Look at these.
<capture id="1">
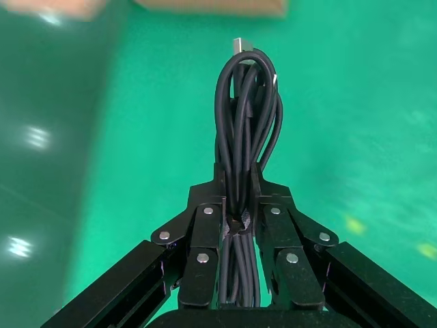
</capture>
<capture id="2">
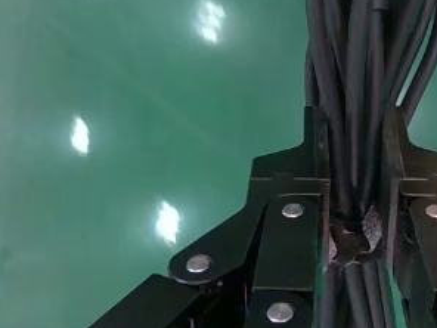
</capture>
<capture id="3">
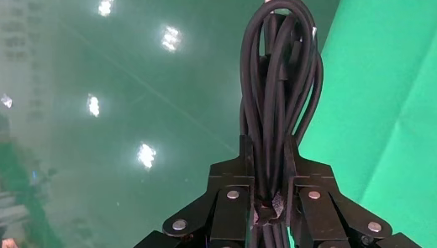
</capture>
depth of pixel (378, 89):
37.1 cm
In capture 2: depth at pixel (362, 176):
15.0 cm
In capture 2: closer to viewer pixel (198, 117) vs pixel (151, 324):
Pixel (151, 324)
